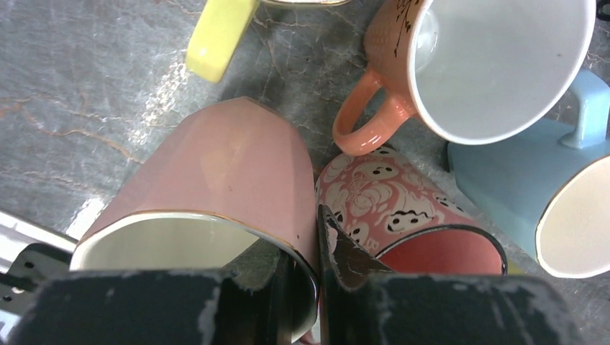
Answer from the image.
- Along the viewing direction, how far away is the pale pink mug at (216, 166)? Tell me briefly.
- Estimated at 10.5 centimeters.
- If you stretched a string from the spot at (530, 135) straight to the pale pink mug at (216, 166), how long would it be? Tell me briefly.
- Just about 18.1 centimeters.
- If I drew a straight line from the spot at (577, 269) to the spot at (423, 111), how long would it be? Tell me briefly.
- I get 14.4 centimeters.
